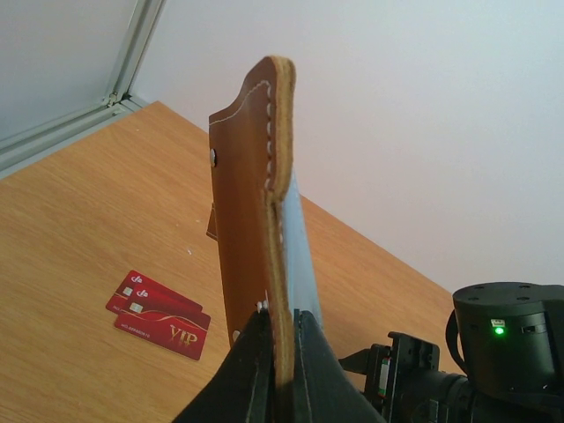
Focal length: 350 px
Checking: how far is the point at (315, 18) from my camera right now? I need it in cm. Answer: 54.3 centimeters
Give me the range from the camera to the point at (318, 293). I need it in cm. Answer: 50.3 centimeters
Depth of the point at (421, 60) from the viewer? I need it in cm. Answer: 55.2 centimeters
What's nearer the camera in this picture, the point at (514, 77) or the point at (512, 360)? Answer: the point at (512, 360)
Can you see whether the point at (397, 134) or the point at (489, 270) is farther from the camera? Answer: the point at (489, 270)
